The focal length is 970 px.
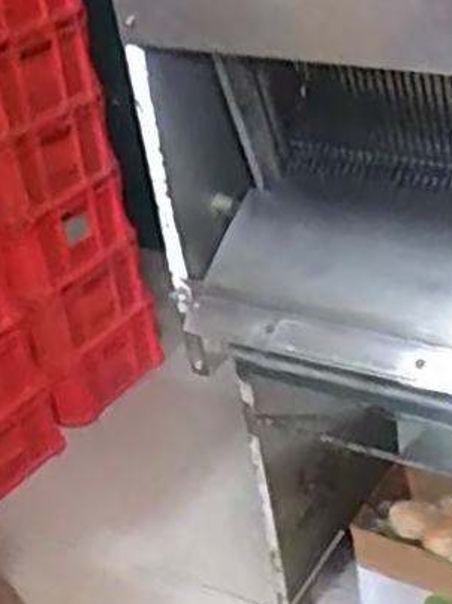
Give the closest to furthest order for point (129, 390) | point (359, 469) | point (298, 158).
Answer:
point (298, 158) < point (359, 469) < point (129, 390)

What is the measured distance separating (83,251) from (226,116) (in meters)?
0.912

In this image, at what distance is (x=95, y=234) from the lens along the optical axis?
7.086ft

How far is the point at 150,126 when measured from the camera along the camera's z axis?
1183 millimetres

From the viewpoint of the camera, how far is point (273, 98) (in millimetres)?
1279

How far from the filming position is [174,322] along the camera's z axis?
253.7 centimetres

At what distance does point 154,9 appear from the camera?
108.3 cm

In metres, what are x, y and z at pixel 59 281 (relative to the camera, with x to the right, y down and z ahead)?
(-0.349, -0.042, 2.137)

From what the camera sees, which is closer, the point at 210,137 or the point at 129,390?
the point at 210,137

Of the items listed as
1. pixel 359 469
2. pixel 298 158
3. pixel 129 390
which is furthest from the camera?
pixel 129 390

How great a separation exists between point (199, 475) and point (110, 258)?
529mm

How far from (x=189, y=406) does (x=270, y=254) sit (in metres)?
1.226

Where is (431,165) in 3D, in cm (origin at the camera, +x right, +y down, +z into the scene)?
(26.0, -17.2, 121.6)

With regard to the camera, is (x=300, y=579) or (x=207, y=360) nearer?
(x=207, y=360)

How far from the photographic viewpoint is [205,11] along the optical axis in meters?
1.041

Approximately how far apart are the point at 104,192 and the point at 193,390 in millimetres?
598

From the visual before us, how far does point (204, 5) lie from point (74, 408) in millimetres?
1441

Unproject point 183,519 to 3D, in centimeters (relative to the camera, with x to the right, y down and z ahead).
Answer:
(-9.0, 46.5, 208.5)

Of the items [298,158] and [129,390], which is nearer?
[298,158]

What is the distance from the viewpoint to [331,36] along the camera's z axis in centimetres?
97.0

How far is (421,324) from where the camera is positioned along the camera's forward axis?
110.9 centimetres

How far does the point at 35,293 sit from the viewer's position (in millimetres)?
2129

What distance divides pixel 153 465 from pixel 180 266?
44.49 inches
